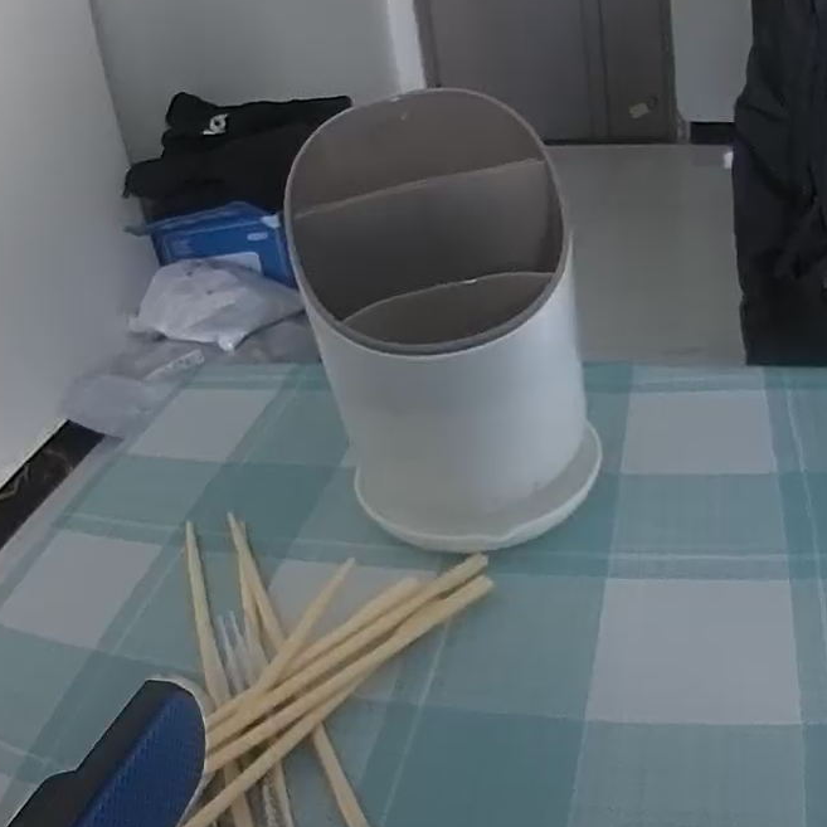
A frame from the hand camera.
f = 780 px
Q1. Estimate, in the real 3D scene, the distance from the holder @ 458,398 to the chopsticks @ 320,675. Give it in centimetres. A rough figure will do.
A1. about 12 centimetres

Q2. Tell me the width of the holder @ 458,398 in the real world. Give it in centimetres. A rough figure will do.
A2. about 10 centimetres

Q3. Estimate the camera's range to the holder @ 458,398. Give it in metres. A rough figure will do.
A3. about 0.29 metres

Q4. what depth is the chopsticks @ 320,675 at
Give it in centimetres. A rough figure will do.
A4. about 29 centimetres

